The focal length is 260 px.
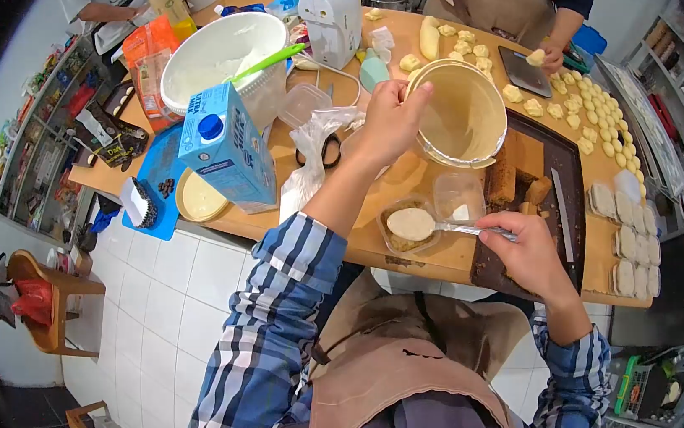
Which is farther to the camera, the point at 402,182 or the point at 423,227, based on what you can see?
the point at 402,182

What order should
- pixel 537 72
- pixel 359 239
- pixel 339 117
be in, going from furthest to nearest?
pixel 537 72 > pixel 359 239 > pixel 339 117

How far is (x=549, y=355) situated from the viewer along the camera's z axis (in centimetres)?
20.4

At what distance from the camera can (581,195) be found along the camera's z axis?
0.357 metres

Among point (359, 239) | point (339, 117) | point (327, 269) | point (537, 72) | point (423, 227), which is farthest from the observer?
point (537, 72)

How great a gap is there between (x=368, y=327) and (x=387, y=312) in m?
0.074

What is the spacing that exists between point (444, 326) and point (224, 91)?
0.555m

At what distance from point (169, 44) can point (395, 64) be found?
0.485 metres

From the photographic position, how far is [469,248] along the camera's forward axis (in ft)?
1.178

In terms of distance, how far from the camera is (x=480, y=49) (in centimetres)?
49.1

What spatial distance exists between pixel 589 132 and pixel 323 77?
2.147 ft

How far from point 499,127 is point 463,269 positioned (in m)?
0.212

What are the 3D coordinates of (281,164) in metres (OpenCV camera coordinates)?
(-0.103, -0.084, 0.427)

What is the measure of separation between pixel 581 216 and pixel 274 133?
0.620 m

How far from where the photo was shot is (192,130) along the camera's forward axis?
0.760 ft

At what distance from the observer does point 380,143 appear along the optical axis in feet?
0.823

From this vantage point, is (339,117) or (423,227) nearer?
(423,227)

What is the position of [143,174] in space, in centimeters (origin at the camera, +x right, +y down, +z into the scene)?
(-44.8, -9.5, 44.8)

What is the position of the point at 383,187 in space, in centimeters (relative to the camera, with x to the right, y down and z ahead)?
(6.4, -4.2, 40.0)

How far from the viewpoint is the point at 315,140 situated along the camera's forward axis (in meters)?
0.351

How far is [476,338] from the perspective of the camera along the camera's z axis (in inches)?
17.50

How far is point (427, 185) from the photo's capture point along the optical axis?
0.393 m

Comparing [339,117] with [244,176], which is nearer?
[244,176]
